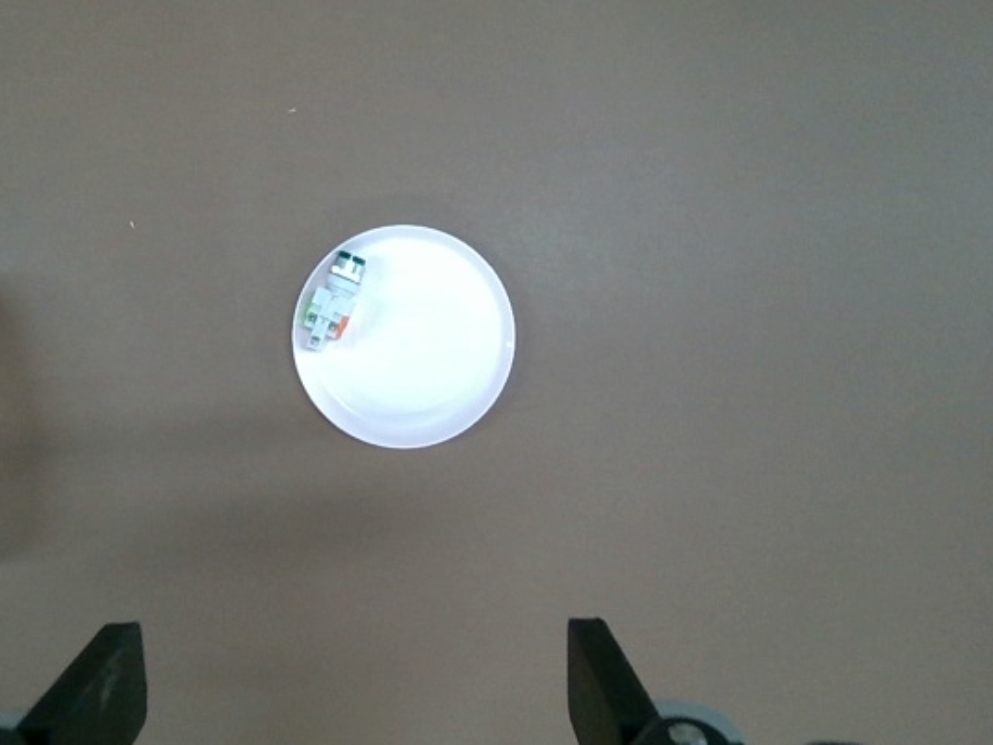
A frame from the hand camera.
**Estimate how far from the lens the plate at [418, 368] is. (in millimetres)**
611 millimetres.

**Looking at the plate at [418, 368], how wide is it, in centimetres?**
18.5 centimetres.

